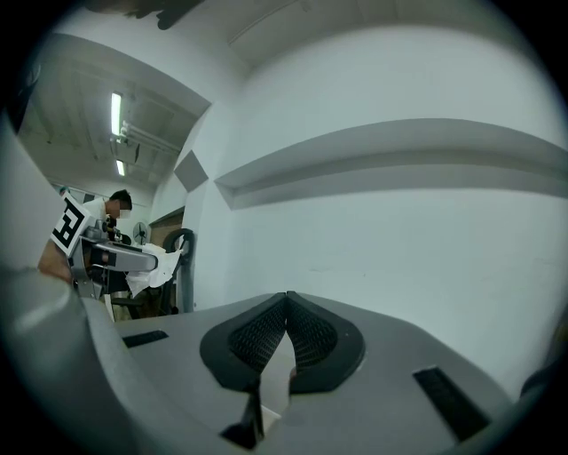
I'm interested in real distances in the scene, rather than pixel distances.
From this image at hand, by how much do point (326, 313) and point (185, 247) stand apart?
856 mm

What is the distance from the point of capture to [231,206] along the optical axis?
81.8cm

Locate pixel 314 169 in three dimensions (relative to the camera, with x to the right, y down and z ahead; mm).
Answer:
(128, -252, 551)

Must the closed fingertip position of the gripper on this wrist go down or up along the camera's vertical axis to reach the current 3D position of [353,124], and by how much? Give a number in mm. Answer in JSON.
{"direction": "up", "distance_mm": 359}

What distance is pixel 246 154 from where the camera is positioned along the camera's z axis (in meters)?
0.575

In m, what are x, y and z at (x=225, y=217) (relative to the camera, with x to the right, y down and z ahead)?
(-0.366, -0.061, 0.787)

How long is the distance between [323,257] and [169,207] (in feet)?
6.623

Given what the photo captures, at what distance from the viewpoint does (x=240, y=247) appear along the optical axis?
719 mm

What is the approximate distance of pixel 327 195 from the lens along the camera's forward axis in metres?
0.503

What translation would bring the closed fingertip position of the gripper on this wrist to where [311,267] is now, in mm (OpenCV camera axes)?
(105, 101, 386)

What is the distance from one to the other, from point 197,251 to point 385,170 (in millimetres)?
928

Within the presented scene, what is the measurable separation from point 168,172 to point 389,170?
3798 mm

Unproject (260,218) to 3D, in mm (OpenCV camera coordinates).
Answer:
(-126, -46, 674)

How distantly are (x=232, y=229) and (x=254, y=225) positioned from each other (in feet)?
0.601

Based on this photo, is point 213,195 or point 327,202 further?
point 213,195

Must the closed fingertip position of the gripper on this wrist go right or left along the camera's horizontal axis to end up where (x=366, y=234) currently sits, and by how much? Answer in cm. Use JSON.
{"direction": "right", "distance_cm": 27.9}

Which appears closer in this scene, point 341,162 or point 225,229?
point 341,162

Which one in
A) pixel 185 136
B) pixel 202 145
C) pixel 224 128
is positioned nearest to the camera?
pixel 202 145

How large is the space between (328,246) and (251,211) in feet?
1.482

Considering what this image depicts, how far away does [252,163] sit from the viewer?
555mm

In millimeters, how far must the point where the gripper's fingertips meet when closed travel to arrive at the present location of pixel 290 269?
448

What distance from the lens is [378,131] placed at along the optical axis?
313mm

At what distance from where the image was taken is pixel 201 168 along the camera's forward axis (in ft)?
2.227

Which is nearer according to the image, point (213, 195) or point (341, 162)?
point (341, 162)

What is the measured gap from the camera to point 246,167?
589 mm

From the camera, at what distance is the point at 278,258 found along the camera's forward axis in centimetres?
57.7

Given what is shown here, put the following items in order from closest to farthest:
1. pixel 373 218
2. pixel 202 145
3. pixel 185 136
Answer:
1. pixel 373 218
2. pixel 202 145
3. pixel 185 136
